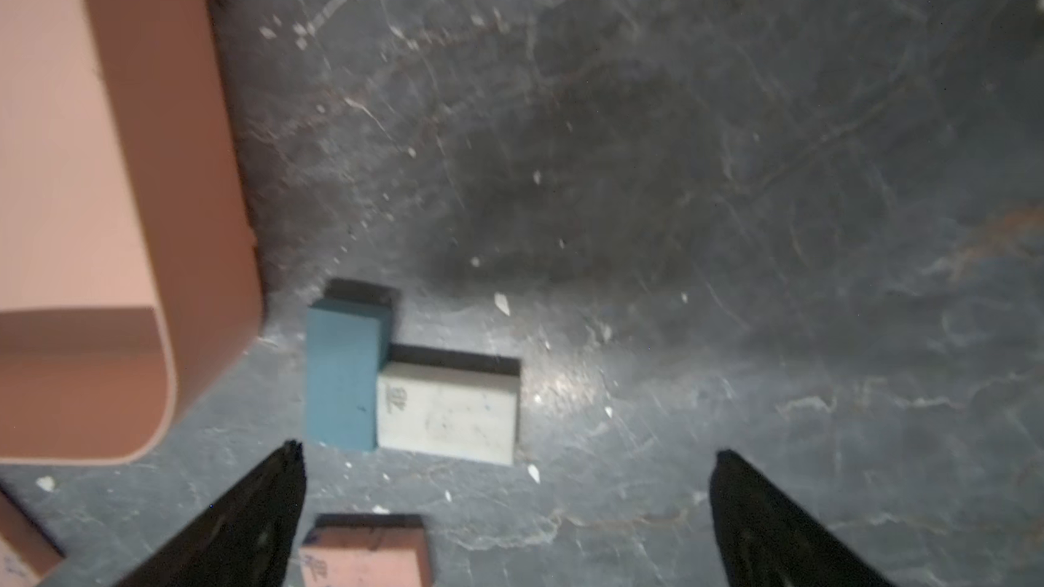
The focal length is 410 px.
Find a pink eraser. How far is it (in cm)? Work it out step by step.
Position in the image: (367, 563)
Opposite edges: (302, 563), (429, 563)
Span in pixels = 429 - 302 = 127 px
Physical span ≈ 4.6 cm
Depth = focal length * physical span / span in pixels = 410 * 4.6 / 127 = 14.9 cm
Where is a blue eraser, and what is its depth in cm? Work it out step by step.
Position in the image: (346, 326)
Opposite edges: (333, 446), (351, 302)
Span in pixels = sqrt((351 - 333)^2 + (446 - 302)^2) = 145 px
Physical span ≈ 4.7 cm
Depth = focal length * physical span / span in pixels = 410 * 4.7 / 145 = 13.3 cm
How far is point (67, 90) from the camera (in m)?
0.134
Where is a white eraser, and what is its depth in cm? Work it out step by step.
Position in the image: (445, 410)
Opposite edges: (378, 404), (516, 421)
Span in pixels = sqrt((516 - 378)^2 + (421 - 404)^2) = 139 px
Physical span ≈ 4.5 cm
Depth = focal length * physical span / span in pixels = 410 * 4.5 / 139 = 13.3 cm
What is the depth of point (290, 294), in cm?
14.0
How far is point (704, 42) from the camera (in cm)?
11.1
